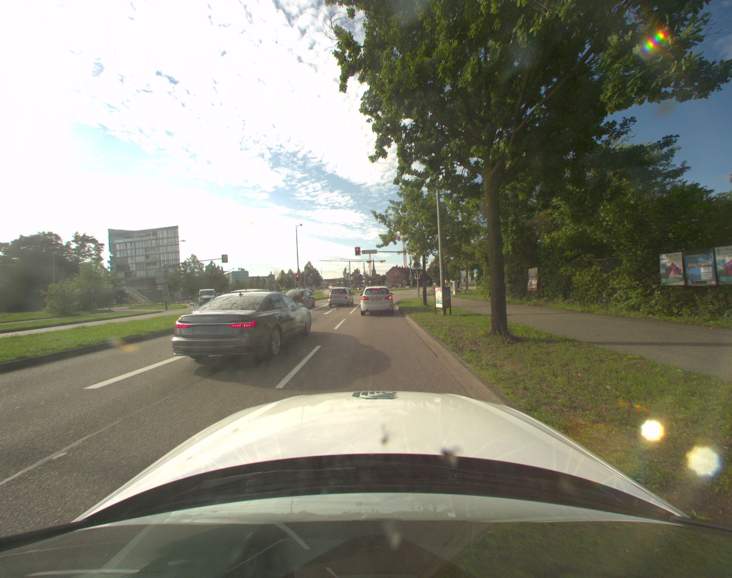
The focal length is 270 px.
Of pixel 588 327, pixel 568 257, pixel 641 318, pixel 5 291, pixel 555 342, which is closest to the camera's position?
pixel 555 342

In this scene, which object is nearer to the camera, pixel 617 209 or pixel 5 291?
pixel 617 209

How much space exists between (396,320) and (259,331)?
303 inches

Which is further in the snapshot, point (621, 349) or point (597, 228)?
point (597, 228)

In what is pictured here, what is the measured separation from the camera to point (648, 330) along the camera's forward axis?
624 centimetres

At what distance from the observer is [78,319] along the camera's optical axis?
884 inches

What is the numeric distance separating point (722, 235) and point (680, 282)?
1.30m

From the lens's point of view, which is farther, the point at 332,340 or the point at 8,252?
the point at 8,252

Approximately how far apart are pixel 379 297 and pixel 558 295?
8.14 m

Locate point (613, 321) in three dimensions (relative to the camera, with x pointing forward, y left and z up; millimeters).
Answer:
(7713, -6816, -938)

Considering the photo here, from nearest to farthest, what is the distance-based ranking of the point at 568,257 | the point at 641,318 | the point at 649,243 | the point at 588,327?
1. the point at 588,327
2. the point at 641,318
3. the point at 649,243
4. the point at 568,257

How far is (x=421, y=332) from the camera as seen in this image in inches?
347

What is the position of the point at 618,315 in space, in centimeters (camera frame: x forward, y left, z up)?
(838, -758, -86)

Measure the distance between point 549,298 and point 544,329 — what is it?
7054 mm

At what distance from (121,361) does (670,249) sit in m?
14.1

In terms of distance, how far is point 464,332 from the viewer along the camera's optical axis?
24.6 feet

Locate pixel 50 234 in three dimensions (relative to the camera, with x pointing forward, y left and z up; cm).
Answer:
(5561, 6517, 1067)

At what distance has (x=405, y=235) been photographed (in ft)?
44.6

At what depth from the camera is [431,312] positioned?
13.2 meters

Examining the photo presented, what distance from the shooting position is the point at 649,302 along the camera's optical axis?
784cm

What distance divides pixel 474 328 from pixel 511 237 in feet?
10.2

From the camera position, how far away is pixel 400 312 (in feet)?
53.1

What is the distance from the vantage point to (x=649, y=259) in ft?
26.4
